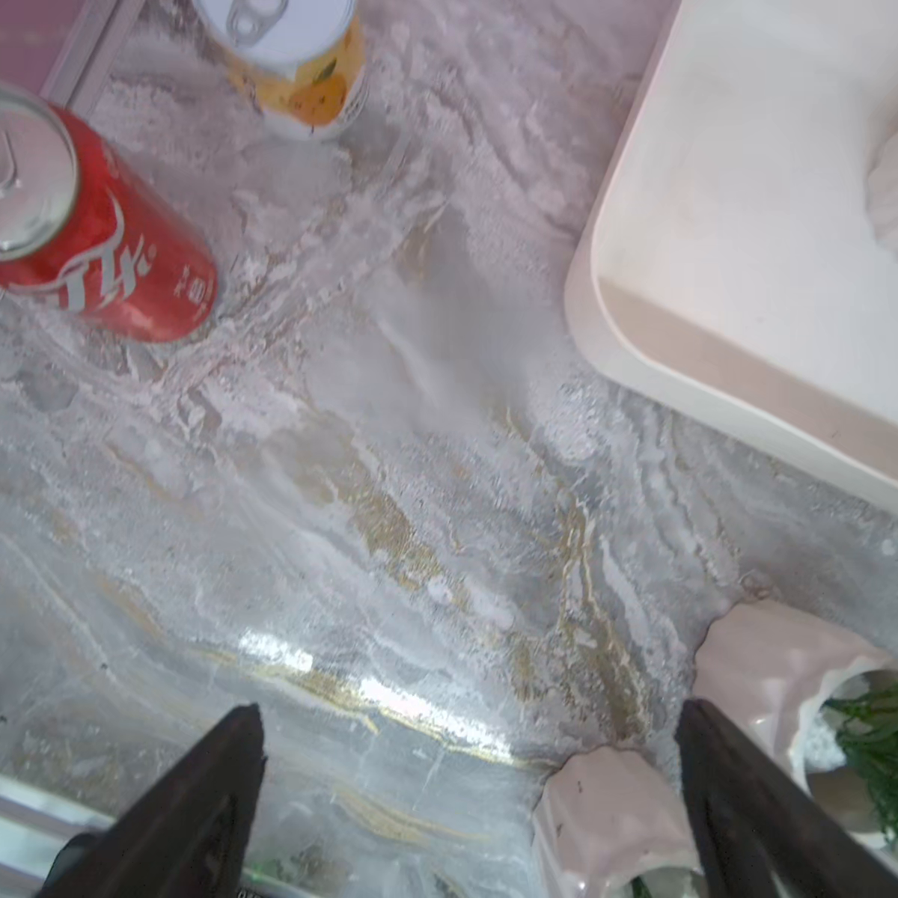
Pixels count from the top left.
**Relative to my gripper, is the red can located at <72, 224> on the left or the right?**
left

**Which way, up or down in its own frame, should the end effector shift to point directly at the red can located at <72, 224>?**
up

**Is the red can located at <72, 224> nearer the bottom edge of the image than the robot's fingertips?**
no

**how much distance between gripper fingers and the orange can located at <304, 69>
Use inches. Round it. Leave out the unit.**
10

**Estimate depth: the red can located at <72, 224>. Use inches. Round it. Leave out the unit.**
7

